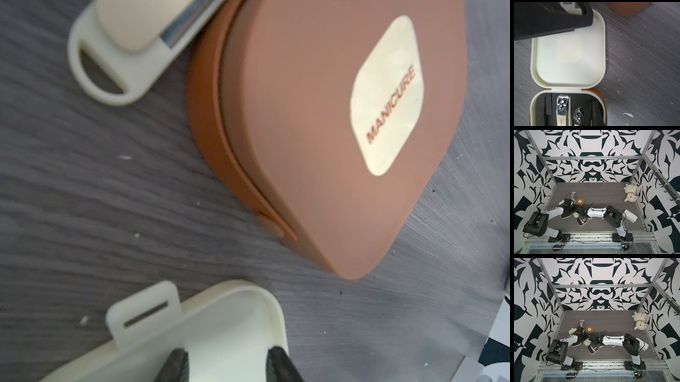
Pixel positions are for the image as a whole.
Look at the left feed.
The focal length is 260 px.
Operator: How far forward until the jaws are level with the brown case @ (326, 126) in inches? Format: JSON
Robot: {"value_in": 0.5}
Operator: Relative to my fingertips, how far to the side is the loose cream clipper @ (134, 42) in inches? Format: JSON Count right as positive.
Robot: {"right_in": -0.8}
Operator: Does the ray from the fingers go within 2 inches of the brown case @ (326, 126)? Format: JSON
Robot: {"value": false}
